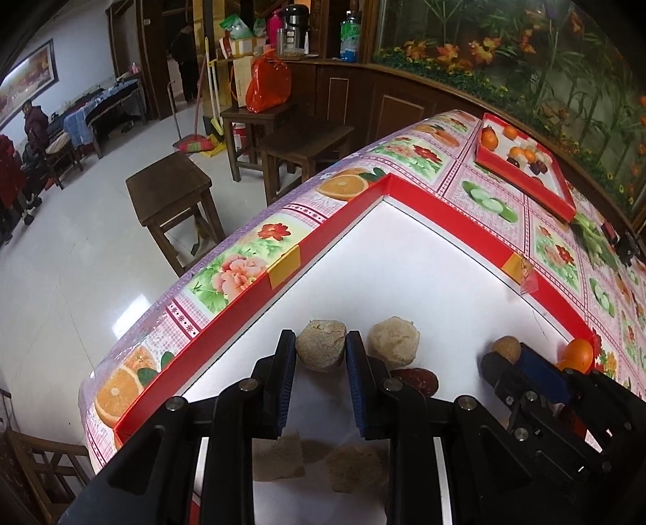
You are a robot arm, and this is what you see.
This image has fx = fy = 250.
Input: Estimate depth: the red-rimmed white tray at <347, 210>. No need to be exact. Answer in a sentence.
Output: The camera sees the red-rimmed white tray at <347, 210> at a depth of 16 centimetres.
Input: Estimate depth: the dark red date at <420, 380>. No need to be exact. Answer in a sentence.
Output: The camera sees the dark red date at <420, 380> at a depth of 10 centimetres.
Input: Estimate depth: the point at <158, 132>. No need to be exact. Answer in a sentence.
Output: The camera sees the point at <158, 132> at a depth of 193 centimetres.
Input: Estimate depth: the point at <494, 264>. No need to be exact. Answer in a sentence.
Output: The camera sees the point at <494, 264> at a depth of 16 centimetres.
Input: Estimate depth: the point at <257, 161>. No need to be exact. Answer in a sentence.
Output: The camera sees the point at <257, 161> at a depth of 137 centimetres.
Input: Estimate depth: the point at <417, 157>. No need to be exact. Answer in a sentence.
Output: The camera sees the point at <417, 157> at a depth of 25 centimetres.
